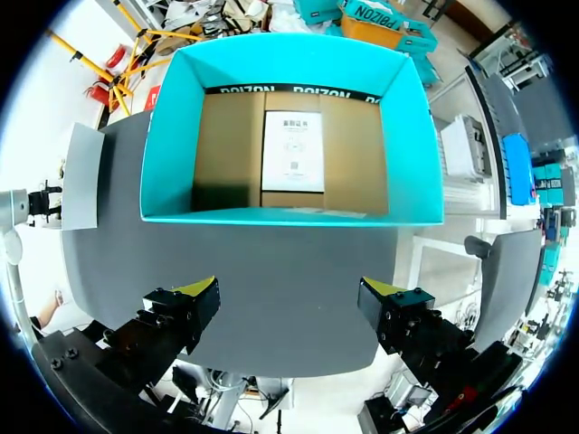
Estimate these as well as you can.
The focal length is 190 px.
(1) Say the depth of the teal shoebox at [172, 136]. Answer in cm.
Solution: That's 24.5 centimeters.
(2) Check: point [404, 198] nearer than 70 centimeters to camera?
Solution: Yes.
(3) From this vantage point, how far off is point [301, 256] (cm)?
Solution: It's about 35.2 centimeters away.
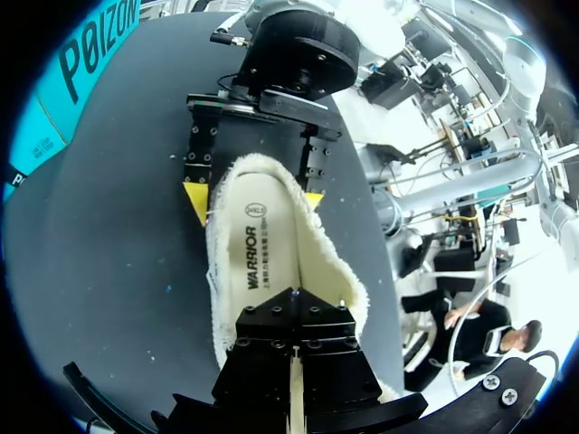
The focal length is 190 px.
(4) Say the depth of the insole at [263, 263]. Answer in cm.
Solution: That's 14.7 centimeters.
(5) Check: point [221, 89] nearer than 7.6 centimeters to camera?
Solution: No.
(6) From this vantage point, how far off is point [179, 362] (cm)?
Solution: It's about 11.9 centimeters away.
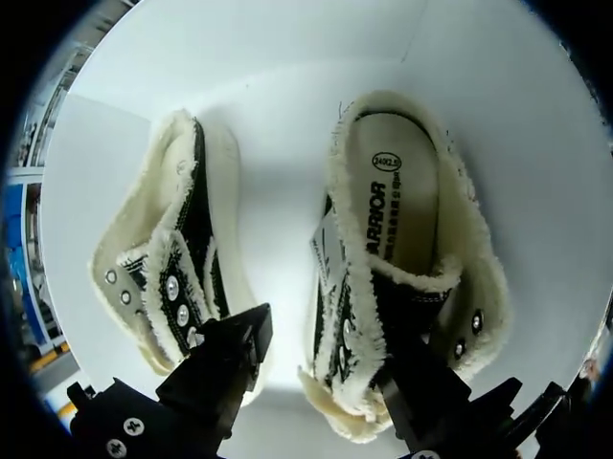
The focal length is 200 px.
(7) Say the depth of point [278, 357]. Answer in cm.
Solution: That's 16.3 centimeters.
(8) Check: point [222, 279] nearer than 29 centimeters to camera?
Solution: Yes.
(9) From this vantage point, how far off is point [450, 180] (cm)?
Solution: It's about 8.7 centimeters away.
